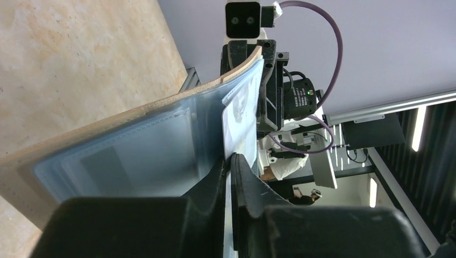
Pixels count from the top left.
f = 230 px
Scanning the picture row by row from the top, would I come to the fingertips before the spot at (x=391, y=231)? yes
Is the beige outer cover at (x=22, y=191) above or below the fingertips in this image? below
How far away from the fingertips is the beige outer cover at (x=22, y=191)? 4.0 in
